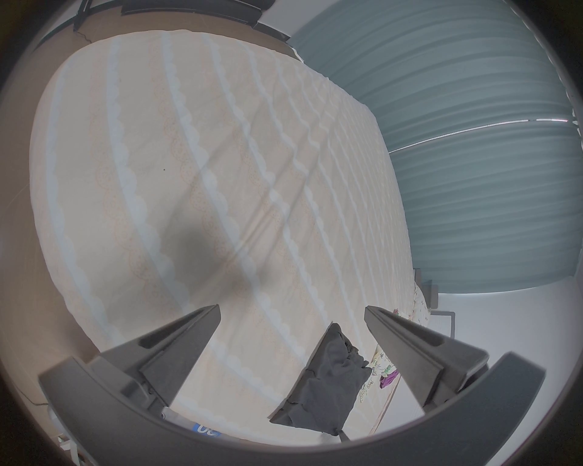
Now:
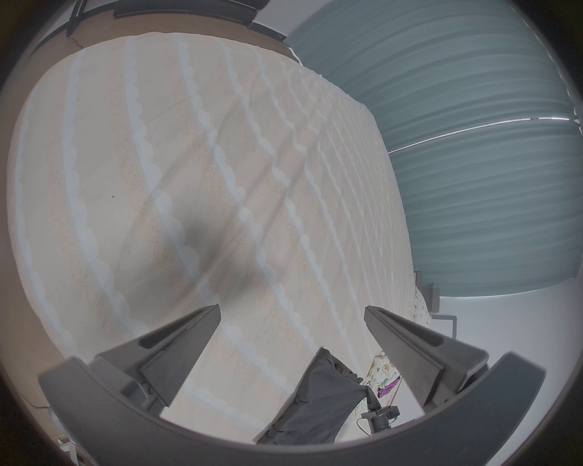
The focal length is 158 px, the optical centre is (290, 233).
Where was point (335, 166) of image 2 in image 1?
[342, 161]
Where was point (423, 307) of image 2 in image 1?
[422, 302]
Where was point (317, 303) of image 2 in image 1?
[330, 280]
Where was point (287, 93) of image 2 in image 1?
[301, 95]
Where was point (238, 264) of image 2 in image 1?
[270, 236]
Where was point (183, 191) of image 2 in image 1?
[226, 171]
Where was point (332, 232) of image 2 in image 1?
[341, 219]
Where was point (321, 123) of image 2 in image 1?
[330, 122]
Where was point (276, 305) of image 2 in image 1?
[298, 277]
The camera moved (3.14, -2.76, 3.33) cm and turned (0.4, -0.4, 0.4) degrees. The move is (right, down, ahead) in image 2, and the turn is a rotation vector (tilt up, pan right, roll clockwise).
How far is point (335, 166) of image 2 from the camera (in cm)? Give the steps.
Same point in image 1: (342, 161)
Lens distortion: small
Without the rotation = (342, 161) rotated by (-0.4, 0.4, -0.4) degrees = (343, 162)
Parallax in x = 343 - 335 = 8 px, too small to triangulate
Depth ≈ 33.5 cm
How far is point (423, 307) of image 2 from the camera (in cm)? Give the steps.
Same point in image 1: (422, 302)
Lens distortion: too large to triangulate
Depth ≈ 106.4 cm
